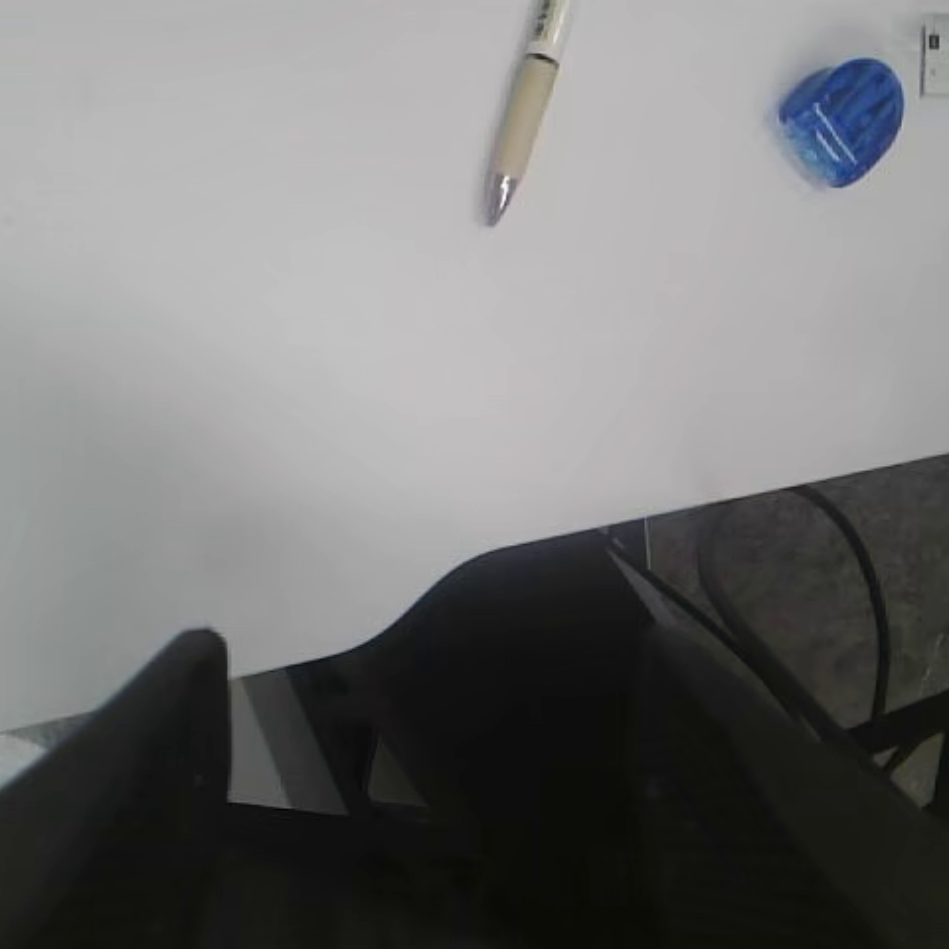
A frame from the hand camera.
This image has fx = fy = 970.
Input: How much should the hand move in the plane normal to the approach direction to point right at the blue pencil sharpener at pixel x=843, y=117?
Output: 144 millimetres to the right, then 56 millimetres up.
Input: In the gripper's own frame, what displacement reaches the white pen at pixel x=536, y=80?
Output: 35 millimetres to the right, then 69 millimetres up, then 237 millimetres forward.
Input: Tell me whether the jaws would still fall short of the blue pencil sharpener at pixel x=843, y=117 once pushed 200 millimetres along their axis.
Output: Yep.
